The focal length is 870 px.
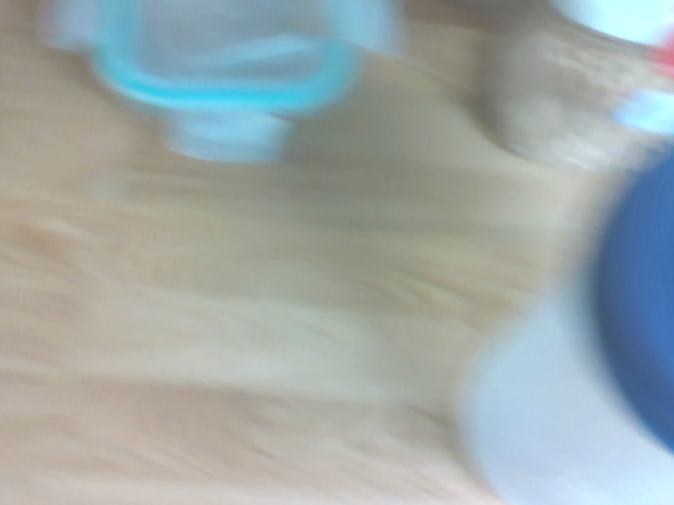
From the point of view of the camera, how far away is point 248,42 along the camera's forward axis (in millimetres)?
466

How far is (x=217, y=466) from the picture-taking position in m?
0.434

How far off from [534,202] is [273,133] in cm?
15.7

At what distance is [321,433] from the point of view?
445mm

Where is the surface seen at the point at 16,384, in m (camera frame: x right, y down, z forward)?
(-0.157, 0.065, 0.438)

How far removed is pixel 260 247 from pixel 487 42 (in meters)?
0.199

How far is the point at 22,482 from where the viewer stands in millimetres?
422

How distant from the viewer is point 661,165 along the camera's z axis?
0.261 metres

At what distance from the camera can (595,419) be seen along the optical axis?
0.312 m

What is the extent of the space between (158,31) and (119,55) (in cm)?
2.8

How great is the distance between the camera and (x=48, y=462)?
0.426 metres

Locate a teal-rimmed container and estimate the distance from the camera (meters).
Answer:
[224,38], 0.470 meters

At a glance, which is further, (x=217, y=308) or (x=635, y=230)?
(x=217, y=308)

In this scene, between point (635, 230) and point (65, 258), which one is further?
point (65, 258)

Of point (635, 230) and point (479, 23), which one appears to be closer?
point (635, 230)

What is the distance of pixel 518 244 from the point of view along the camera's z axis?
49.6 cm

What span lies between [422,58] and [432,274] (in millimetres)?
142

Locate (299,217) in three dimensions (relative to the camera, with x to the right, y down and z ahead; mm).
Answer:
(-21, -20, 488)
